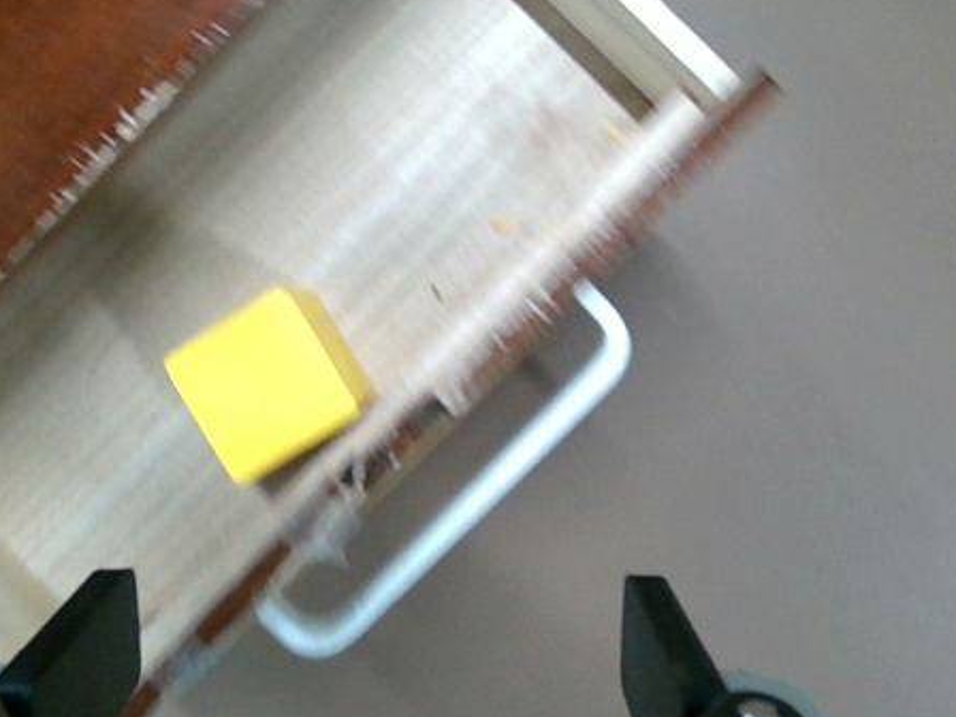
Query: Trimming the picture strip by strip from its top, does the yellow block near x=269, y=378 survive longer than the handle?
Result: No.
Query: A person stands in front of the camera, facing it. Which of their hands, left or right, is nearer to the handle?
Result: Right.
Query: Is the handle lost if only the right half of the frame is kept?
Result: Yes.
